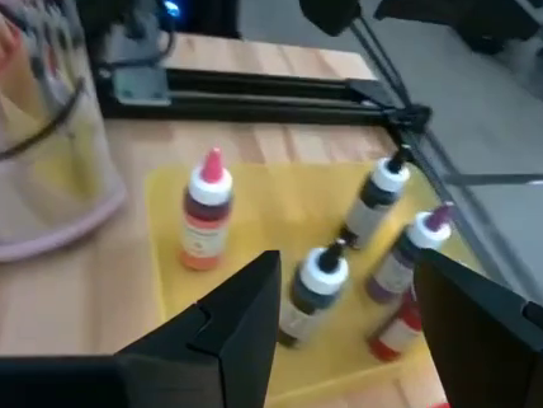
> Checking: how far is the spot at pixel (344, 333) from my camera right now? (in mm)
Roughly 331 millimetres.
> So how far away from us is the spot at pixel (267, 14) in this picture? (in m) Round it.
Depth: 2.46 metres.
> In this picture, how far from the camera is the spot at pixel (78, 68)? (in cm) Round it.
About 29 centimetres from the camera.
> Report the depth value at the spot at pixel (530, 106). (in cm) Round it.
255 centimetres.
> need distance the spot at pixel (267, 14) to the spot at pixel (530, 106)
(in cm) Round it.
It comes to 182 centimetres.
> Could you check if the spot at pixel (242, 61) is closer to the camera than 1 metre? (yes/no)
yes
